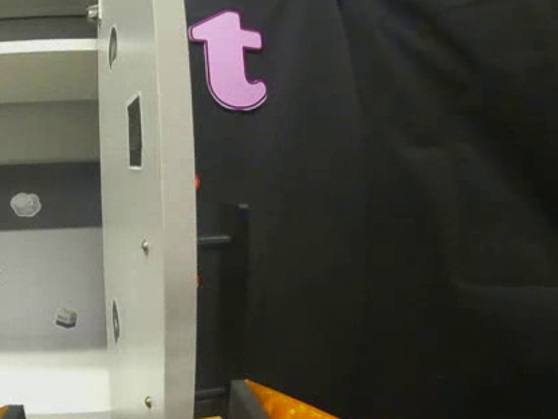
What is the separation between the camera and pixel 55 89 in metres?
0.484

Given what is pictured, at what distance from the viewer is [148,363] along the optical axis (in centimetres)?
19.2

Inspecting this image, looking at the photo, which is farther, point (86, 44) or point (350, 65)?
point (350, 65)

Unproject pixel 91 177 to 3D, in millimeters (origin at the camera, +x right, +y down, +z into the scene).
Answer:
(-280, -56, 602)

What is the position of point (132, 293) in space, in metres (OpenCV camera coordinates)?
(-0.080, 0.054, 0.225)

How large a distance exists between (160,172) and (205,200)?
2.362ft

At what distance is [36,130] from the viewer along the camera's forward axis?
55.4 cm

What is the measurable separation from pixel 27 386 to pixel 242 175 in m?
0.642

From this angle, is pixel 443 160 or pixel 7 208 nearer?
pixel 7 208

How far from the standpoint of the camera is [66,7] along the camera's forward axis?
19.71 inches

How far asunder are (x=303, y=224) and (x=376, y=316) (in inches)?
13.21

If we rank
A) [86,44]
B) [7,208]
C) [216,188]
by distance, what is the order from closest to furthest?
[86,44], [7,208], [216,188]

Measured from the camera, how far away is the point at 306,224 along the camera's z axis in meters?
1.000

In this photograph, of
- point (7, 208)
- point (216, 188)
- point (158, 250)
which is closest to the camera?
point (158, 250)

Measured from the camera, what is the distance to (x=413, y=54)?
3.261ft

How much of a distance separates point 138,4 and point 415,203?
3.017ft

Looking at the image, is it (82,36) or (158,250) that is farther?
(82,36)

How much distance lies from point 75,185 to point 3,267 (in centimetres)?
18.2

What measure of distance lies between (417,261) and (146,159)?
0.927 m

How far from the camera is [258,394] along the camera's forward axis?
5.47 inches

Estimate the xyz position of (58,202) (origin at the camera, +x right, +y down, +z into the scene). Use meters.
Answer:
(-0.324, -0.014, 0.575)

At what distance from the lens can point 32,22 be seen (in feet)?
1.704

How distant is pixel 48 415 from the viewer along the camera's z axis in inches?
13.58
